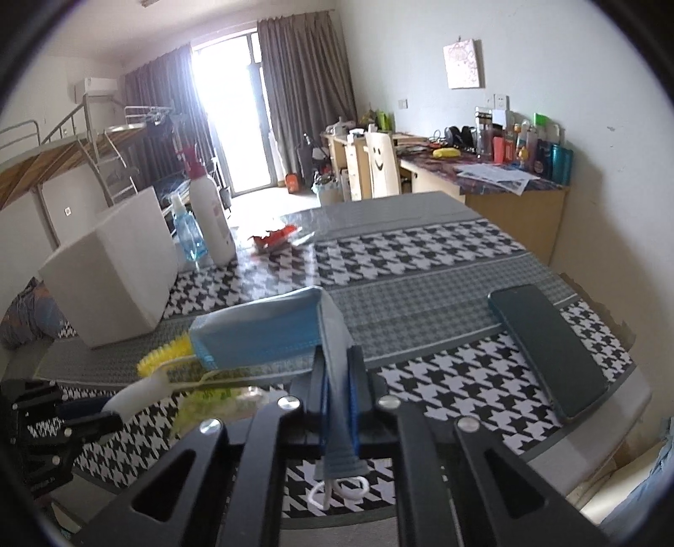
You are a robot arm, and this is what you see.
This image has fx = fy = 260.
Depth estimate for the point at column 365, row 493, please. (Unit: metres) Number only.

0.127

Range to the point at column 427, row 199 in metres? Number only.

0.500

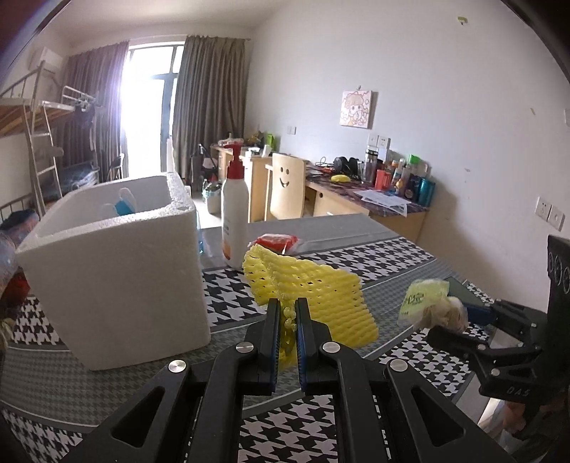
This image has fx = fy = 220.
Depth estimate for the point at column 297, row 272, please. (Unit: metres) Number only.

0.152

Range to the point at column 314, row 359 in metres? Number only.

0.076

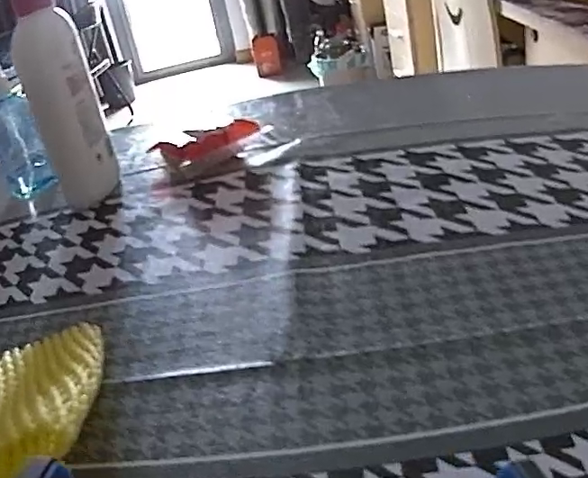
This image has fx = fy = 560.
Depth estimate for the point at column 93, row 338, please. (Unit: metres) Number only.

0.224

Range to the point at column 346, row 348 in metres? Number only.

0.214

